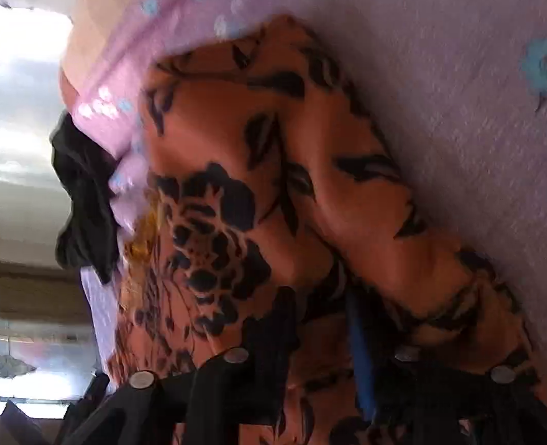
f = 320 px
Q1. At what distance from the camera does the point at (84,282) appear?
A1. roughly 0.787 m

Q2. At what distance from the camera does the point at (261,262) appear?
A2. roughly 0.110 m

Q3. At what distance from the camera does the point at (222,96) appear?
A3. roughly 0.106 m

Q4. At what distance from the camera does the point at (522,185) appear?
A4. roughly 0.065 m

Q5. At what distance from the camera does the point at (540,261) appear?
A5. roughly 0.059 m

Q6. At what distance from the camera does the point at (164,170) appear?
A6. roughly 0.122 m

